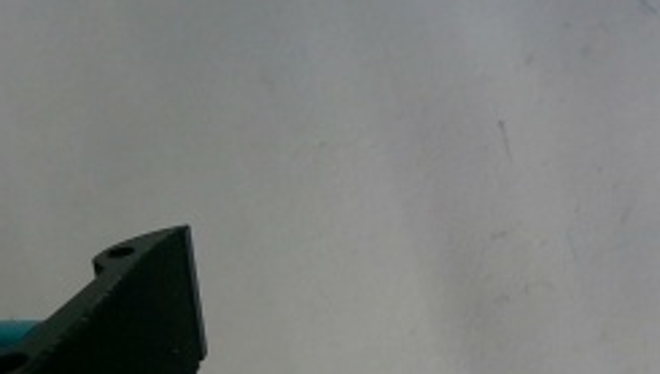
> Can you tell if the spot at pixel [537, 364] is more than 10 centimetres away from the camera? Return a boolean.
true
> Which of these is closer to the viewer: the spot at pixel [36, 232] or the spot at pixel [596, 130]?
the spot at pixel [596, 130]
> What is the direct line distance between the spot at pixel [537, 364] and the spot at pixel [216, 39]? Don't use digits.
nineteen centimetres
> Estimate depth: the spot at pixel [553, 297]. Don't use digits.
twenty-three centimetres
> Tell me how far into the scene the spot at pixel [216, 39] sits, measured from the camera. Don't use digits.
twenty-three centimetres
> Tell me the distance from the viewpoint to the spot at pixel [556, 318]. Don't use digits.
twenty-three centimetres
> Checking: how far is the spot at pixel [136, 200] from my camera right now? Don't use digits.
twenty-five centimetres
